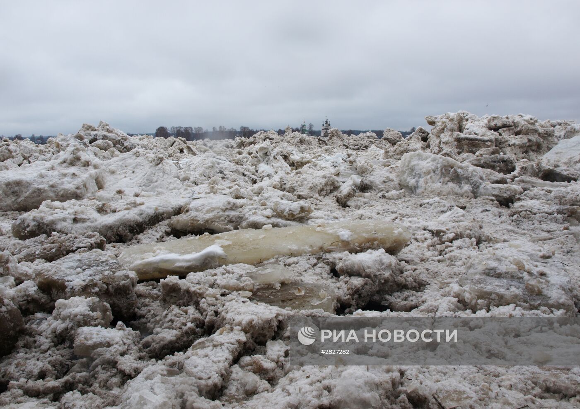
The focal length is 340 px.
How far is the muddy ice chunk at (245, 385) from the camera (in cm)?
142.5
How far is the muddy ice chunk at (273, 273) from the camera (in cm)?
235.2
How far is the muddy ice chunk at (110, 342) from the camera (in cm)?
162.7
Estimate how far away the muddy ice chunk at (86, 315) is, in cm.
176.7
